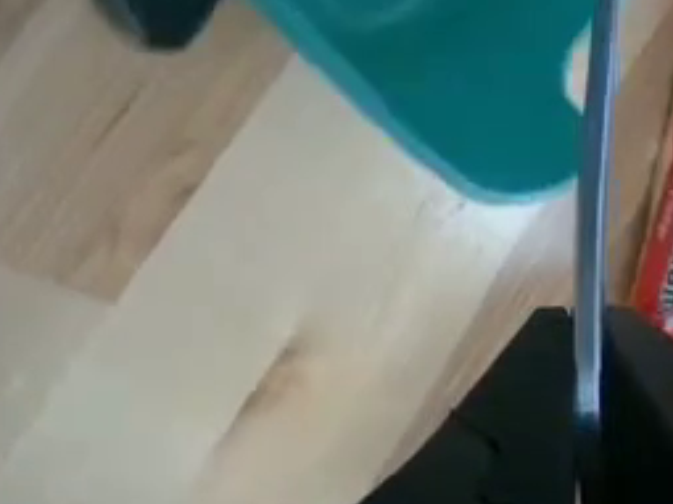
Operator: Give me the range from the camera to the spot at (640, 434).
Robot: 7.7 centimetres.
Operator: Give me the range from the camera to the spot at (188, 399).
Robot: 20.4 centimetres.
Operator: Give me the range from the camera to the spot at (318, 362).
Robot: 21.9 centimetres.
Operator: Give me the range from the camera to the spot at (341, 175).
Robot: 19.5 centimetres.
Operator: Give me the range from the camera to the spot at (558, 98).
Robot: 15.5 centimetres.
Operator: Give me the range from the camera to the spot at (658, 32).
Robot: 22.3 centimetres.
